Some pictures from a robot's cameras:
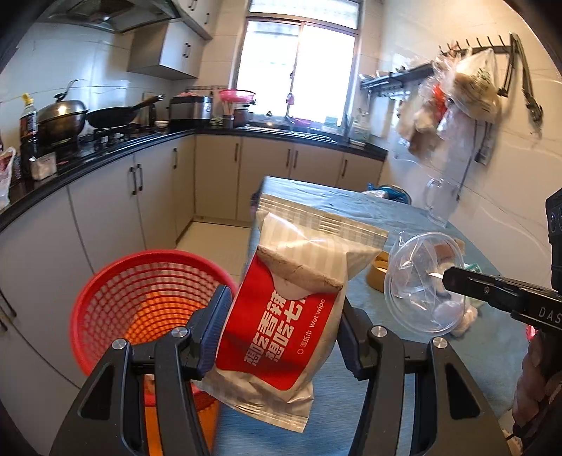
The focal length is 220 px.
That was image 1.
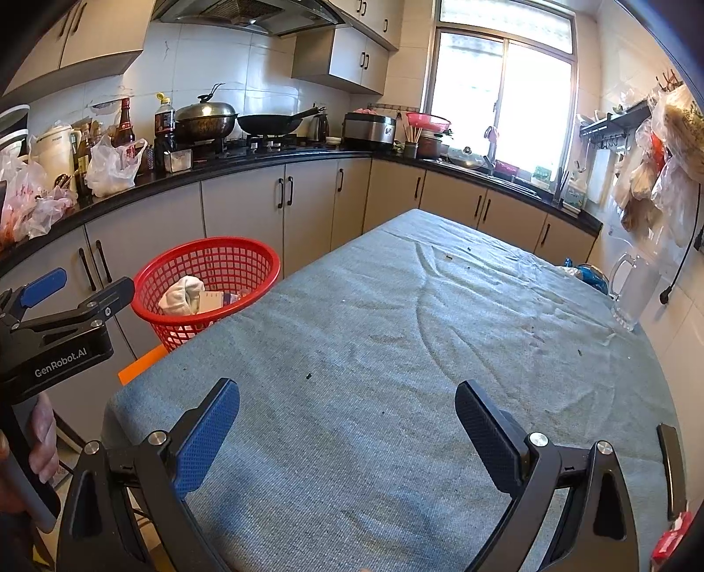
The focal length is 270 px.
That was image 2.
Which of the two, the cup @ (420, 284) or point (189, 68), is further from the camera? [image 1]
point (189, 68)
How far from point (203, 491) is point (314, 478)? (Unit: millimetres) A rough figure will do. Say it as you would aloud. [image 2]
seventy-two millimetres
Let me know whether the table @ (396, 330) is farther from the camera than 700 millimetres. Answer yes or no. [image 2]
no
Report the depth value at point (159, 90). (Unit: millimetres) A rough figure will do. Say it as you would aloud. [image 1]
one thousand four hundred sixteen millimetres
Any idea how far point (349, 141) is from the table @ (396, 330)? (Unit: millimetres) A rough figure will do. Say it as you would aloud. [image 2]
one thousand six hundred sixty-one millimetres
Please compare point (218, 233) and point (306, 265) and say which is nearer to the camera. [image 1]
point (306, 265)
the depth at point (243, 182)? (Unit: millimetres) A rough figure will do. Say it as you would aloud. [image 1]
one thousand five hundred eighty-three millimetres
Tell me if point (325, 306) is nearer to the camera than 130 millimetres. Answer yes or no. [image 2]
no
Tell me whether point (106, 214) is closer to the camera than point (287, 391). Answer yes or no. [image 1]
no
